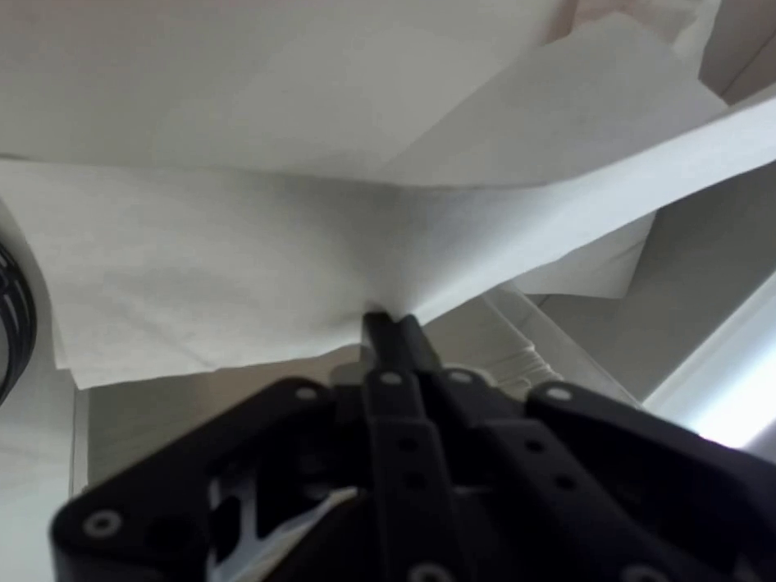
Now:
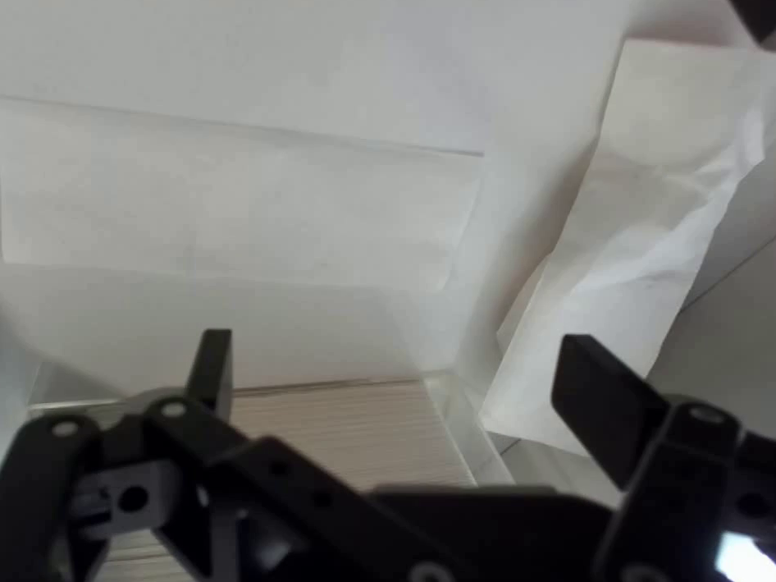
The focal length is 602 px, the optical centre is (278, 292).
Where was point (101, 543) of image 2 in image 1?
on the gripper
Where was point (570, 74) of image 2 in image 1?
out of view
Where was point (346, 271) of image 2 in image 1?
[358, 160]
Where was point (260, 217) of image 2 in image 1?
[268, 117]
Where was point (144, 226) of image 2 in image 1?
[157, 147]
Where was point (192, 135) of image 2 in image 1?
[190, 41]
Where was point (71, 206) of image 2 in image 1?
[83, 138]
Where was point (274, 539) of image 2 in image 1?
on the gripper
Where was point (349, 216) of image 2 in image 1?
[353, 101]
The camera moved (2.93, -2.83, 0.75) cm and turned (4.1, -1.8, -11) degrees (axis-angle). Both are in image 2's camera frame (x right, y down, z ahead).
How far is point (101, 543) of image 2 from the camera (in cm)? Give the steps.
Match in image 1: it moves with the camera, so can't triangulate
Estimated depth: about 11.3 cm
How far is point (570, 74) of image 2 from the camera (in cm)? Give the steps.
Match in image 1: out of view, so can't triangulate
Estimated depth: about 29.0 cm
